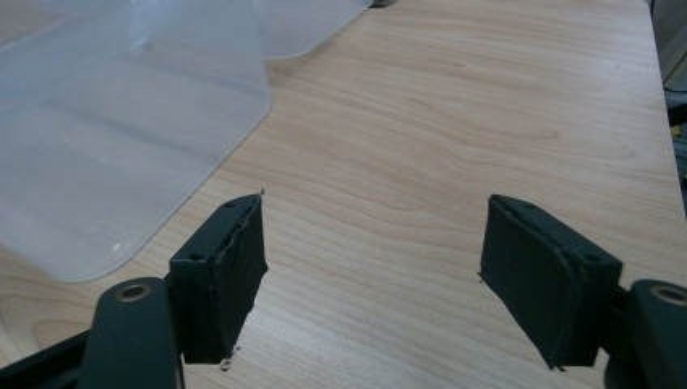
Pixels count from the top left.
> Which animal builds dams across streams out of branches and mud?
The beaver
> Out of pixel (376,135) and the point at (122,138), which is closer in? Answer in a sentence.
That would be the point at (122,138).
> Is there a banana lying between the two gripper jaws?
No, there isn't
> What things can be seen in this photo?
Two black gripper jaws, a light wood-grain table, and some clear, cloudy sheet-like pieces at the left.
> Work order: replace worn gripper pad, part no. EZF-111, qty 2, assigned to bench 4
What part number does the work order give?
EZF-111
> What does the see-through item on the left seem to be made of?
Translucent plastic
